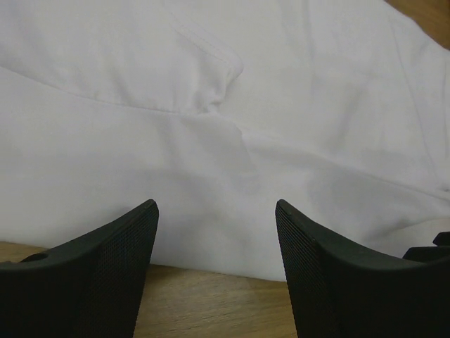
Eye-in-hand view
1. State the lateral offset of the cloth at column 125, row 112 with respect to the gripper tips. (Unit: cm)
5.8 cm to the left
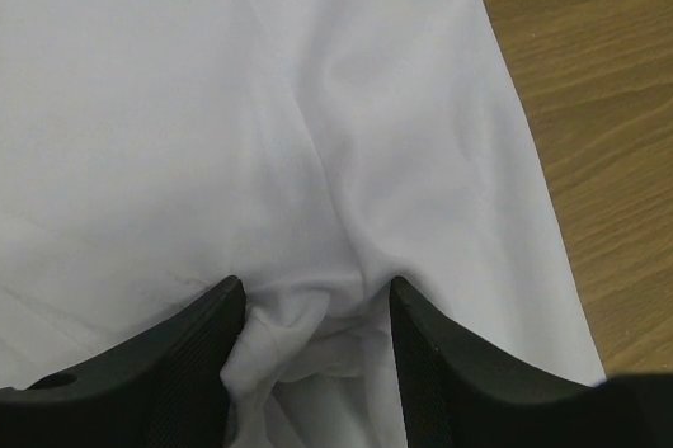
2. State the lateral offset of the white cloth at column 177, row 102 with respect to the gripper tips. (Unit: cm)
4.0 cm to the left
